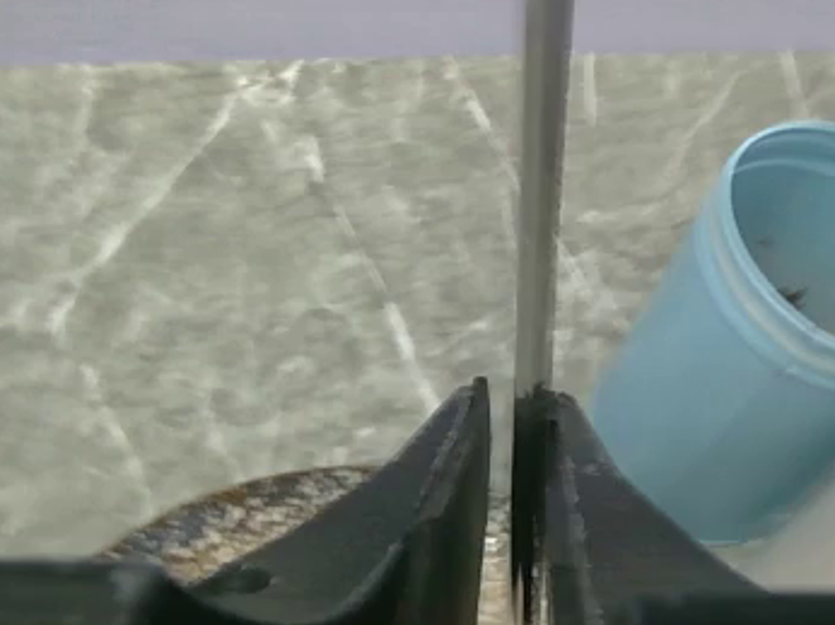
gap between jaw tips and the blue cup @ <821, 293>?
0.29 m
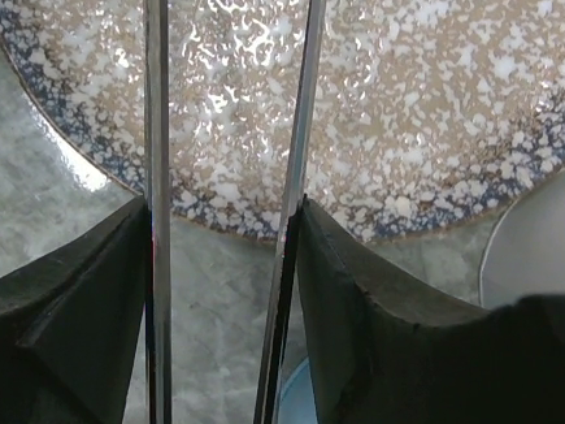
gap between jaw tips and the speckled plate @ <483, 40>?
0.13 m
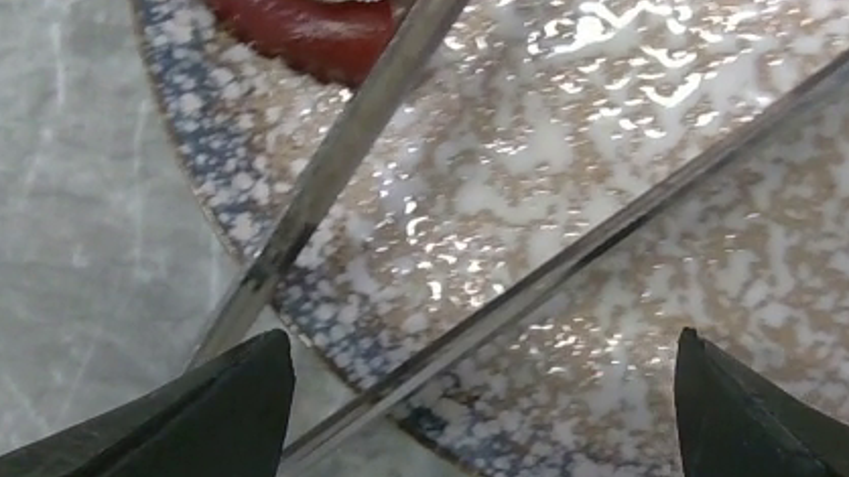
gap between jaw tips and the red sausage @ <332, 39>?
0.07 m
